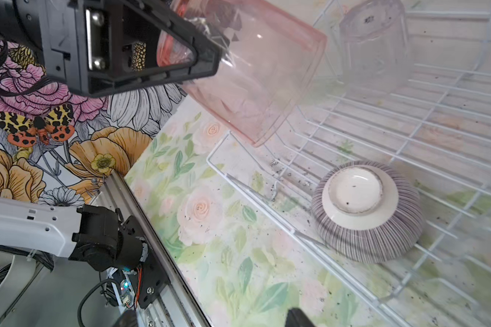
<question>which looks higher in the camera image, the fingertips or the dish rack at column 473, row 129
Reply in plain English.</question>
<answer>The dish rack at column 473, row 129 is higher in the camera image.</answer>
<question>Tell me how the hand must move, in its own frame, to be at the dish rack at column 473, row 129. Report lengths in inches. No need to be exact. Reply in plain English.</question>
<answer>Should be 12 inches right, 0 inches up and 9 inches forward.</answer>
